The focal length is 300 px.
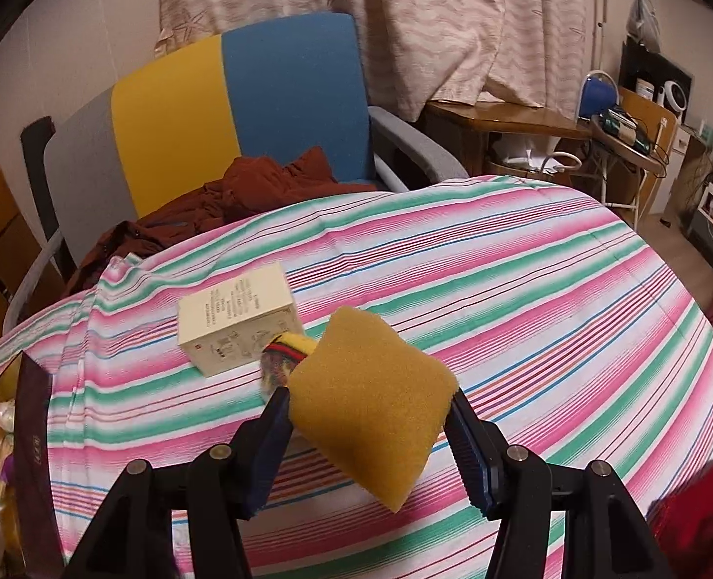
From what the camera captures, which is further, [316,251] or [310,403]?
[316,251]

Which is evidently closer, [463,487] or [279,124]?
[463,487]

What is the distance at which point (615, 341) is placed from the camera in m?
0.21

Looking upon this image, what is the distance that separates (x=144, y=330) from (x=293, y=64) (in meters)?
0.77

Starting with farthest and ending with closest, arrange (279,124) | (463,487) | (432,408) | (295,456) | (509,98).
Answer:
(509,98) > (279,124) > (295,456) > (463,487) > (432,408)

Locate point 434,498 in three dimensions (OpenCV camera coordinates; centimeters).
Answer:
(4.8, 12.9, 15.0)

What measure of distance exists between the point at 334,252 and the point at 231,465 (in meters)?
0.27

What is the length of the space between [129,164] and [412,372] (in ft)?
3.24

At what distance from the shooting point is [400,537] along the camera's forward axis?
135 mm

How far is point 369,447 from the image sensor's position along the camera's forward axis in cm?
9.2

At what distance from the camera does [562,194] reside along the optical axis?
1.286ft

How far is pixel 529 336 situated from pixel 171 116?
3.112 feet

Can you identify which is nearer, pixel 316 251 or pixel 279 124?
pixel 316 251

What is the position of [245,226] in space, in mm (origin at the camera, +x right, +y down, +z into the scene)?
(-138, -81, 357)

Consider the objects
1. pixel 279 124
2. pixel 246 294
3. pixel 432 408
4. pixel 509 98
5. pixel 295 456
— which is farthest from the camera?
pixel 509 98

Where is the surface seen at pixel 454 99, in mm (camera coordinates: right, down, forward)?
(280, -568, 733)

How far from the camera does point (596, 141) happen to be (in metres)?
0.99

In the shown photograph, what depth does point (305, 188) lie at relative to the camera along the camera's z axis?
15.82 inches

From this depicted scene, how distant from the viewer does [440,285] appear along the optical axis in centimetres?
27.7

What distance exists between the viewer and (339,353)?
0.355 ft

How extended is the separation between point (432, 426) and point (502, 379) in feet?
0.46

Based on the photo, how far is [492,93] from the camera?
0.81 metres

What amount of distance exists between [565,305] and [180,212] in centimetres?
82.2
